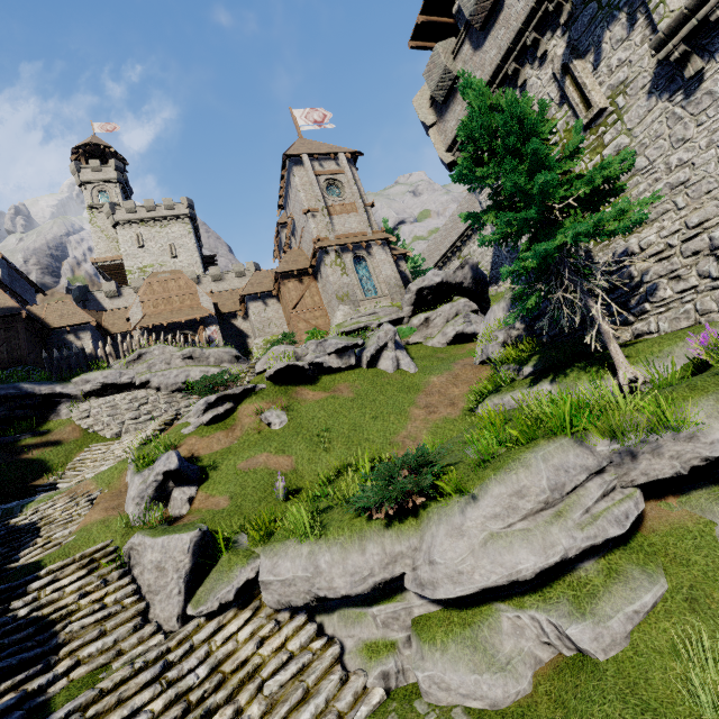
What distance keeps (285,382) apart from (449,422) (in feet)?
26.0

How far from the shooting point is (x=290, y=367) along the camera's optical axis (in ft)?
54.1

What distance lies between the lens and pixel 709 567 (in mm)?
4844

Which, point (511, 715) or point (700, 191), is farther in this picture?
point (700, 191)

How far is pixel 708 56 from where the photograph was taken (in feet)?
28.8

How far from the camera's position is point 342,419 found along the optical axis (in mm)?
14555

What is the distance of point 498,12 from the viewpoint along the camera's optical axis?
42.9 feet

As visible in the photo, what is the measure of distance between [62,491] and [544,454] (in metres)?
15.4

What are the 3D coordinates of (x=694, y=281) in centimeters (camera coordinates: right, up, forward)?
(893, 208, 957)

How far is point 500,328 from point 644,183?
7.07m

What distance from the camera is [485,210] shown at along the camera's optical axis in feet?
36.1

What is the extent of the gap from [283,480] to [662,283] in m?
12.4

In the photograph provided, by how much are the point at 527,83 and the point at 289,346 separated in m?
14.1

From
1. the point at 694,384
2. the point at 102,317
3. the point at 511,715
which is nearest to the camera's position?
the point at 511,715

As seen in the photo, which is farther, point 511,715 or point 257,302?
point 257,302

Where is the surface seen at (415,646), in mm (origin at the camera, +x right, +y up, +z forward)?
(949, -4900, 6137)

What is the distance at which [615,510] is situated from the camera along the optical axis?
5.32 m

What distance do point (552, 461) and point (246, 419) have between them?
12015 mm

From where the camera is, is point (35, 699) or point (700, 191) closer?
point (35, 699)

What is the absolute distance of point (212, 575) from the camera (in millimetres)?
8172

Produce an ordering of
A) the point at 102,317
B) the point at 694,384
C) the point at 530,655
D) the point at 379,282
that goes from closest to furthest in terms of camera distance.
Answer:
1. the point at 530,655
2. the point at 694,384
3. the point at 379,282
4. the point at 102,317

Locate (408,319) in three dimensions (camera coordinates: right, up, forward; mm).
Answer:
(3515, 2869, 25859)

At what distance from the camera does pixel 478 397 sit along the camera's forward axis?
12.9m
